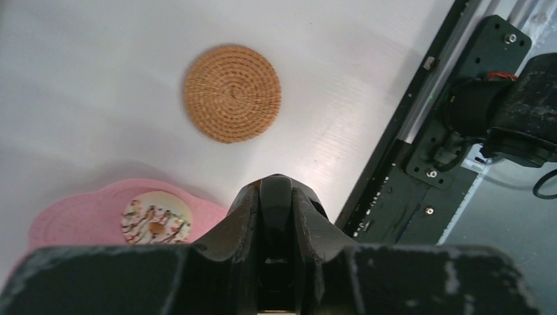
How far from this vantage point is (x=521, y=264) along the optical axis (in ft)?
1.41

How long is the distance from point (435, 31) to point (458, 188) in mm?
199

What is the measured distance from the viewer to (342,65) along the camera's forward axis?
12.12 inches

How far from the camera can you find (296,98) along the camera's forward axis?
12.17 inches

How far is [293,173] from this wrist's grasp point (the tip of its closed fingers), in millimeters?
183

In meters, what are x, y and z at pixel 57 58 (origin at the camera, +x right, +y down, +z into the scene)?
(-0.210, -0.094, 0.264)

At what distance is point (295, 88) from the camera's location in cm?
30.6

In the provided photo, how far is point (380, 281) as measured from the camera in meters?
0.03

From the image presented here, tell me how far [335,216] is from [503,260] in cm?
33.2

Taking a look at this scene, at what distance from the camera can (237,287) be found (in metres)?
0.06

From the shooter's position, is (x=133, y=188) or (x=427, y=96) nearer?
(x=133, y=188)

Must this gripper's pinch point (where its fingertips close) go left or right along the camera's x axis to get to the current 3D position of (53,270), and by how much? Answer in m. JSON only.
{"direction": "left", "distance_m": 0.025}

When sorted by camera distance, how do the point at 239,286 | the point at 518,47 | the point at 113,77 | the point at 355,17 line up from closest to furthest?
the point at 239,286, the point at 113,77, the point at 355,17, the point at 518,47

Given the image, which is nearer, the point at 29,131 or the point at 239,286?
the point at 239,286

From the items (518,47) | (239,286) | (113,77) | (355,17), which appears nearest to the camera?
(239,286)

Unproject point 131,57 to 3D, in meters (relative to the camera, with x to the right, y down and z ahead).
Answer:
(-0.145, -0.099, 0.273)

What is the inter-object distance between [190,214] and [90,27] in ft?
0.66

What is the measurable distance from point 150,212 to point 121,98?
0.386 feet

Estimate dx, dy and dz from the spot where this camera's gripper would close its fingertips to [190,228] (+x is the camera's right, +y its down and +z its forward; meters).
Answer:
(-0.092, 0.055, 0.144)

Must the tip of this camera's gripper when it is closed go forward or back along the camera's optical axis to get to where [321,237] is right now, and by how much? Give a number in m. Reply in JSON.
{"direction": "back", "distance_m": 0.068}

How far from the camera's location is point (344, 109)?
1.055 ft

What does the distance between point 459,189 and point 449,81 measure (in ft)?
0.47

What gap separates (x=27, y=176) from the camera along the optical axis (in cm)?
28.7

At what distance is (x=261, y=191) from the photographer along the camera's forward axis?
0.403ft

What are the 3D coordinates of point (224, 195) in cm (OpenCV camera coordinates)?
(-6.3, 4.3, 32.6)

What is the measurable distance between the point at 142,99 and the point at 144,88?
11 millimetres

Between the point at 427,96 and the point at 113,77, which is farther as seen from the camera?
the point at 427,96
